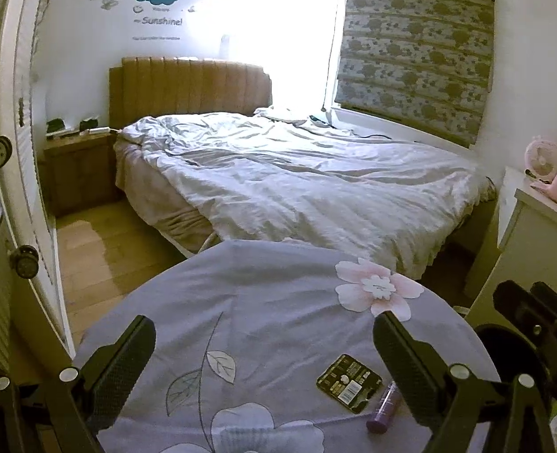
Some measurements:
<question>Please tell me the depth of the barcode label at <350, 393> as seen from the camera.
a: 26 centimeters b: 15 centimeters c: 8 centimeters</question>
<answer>a</answer>
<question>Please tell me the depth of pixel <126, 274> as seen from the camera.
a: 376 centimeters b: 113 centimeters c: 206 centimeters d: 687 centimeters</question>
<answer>b</answer>
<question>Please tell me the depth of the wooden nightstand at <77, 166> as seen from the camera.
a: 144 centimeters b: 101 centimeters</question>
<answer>a</answer>
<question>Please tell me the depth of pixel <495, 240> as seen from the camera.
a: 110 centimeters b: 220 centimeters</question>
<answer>a</answer>
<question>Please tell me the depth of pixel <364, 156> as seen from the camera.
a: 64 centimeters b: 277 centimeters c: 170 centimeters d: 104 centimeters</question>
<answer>c</answer>
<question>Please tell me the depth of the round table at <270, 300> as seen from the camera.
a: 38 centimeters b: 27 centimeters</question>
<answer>a</answer>
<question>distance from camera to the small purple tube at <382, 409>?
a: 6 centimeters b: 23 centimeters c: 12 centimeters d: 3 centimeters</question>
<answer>b</answer>
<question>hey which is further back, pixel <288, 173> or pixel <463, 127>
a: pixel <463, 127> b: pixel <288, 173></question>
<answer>a</answer>
